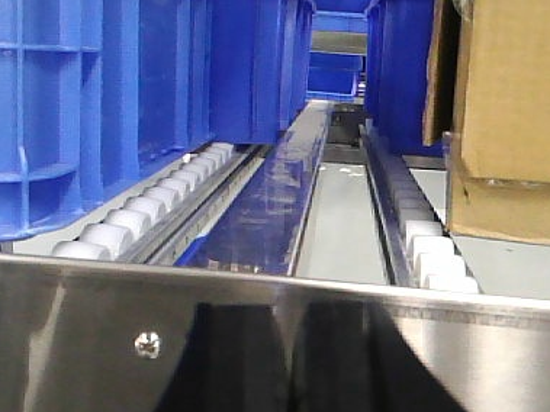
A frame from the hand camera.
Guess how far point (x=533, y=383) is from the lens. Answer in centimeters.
23.2cm
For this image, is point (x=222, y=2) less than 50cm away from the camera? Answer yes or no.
no
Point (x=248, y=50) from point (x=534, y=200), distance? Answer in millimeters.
374mm
